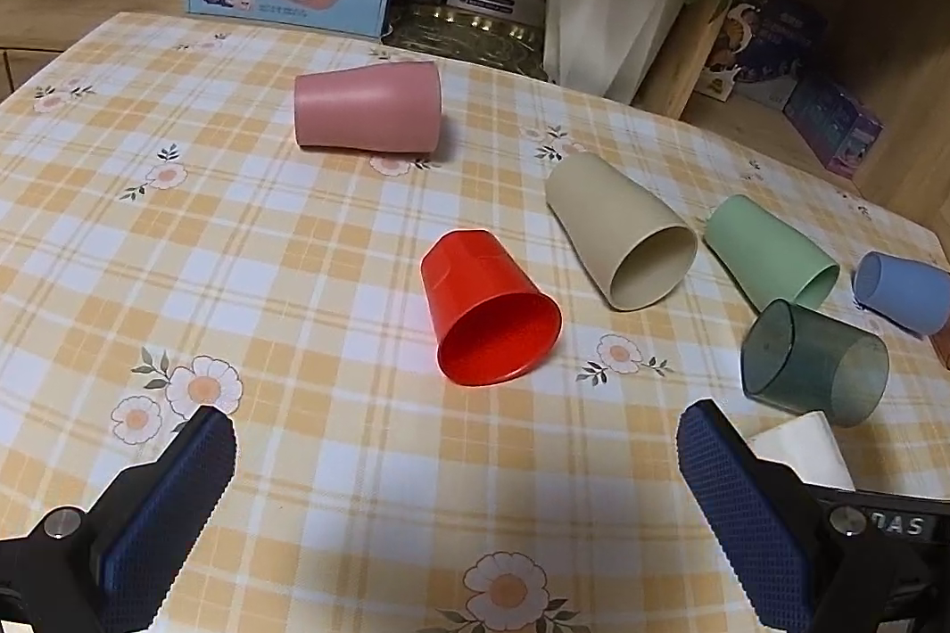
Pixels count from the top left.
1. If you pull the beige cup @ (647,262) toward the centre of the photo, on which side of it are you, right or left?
Left
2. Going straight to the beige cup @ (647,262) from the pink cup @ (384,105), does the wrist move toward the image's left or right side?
Right
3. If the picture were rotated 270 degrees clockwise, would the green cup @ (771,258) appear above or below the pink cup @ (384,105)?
Above
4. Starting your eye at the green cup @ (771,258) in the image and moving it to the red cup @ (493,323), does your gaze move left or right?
Left
